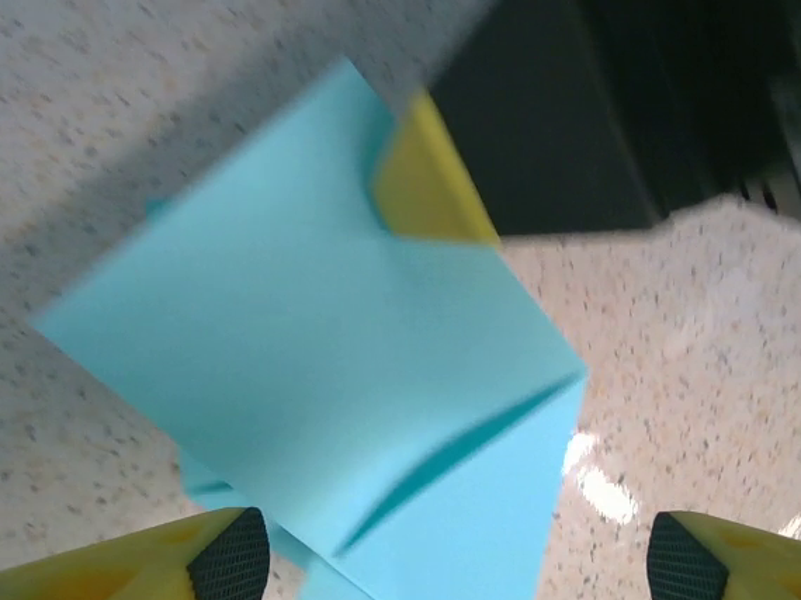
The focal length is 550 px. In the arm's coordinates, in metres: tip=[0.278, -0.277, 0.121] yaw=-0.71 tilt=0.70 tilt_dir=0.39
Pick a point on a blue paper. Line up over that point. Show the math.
Blue paper: pixel (360, 382)
Spot straight below the gripper: (375, 487)
Offset right in the picture ≈ -0.006 m
Offset up in the picture ≈ 0.029 m
Picture right, in the arm's axes = (cos(yaw), sin(yaw)) = (cos(-0.71), sin(-0.71)) = (0.758, -0.652)
Picture up, in the arm's axes = (-sin(yaw), cos(yaw)) = (0.652, 0.758)
Move = offset right · picture right + offset up · picture up = -0.006 · (0.758, -0.652) + 0.029 · (0.652, 0.758) = (0.014, 0.026) m
New position = tip + move = (0.278, -0.277) + (0.014, 0.026) = (0.292, -0.251) m
Length of the move = √(0.014² + 0.026²) = 0.030 m
Lined up before the move (within 0.02 m)? 0.030 ≥ 0.02, so no
